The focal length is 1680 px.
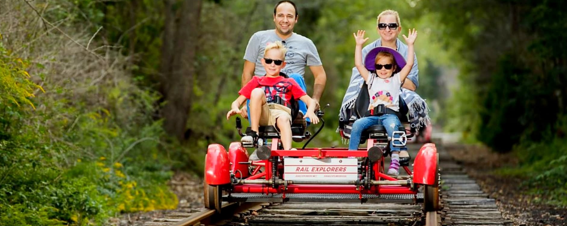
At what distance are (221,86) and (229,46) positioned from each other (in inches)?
67.1

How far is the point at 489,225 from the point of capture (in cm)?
1645

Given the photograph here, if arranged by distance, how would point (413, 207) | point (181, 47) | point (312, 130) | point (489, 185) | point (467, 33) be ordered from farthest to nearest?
point (467, 33) > point (312, 130) > point (181, 47) > point (489, 185) > point (413, 207)

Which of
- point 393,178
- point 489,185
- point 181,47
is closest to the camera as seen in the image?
point 393,178

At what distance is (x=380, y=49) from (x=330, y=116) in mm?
55317

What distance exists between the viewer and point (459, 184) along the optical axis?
28.5 m

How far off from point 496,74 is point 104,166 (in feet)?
101

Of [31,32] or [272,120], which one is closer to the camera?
[272,120]

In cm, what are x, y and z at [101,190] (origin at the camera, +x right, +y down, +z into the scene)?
(-246, 104, 2262)

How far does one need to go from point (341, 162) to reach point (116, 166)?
11240 mm

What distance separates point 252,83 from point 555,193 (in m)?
10.0

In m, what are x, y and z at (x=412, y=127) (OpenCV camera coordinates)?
(1.34, 0.15, 17.51)

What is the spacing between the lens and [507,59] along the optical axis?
51057mm

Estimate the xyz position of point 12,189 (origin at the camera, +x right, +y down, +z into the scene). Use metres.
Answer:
(-2.91, 0.82, 18.04)

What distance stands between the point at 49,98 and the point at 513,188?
9.78m

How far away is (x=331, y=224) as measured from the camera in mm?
16877

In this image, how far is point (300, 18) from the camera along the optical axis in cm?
5956

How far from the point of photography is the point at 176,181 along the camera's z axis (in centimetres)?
3174

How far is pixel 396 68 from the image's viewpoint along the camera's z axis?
17067 millimetres

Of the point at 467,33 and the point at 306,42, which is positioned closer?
the point at 306,42

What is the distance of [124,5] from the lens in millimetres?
35580

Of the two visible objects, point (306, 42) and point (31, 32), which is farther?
point (31, 32)

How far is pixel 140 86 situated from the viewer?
1353 inches
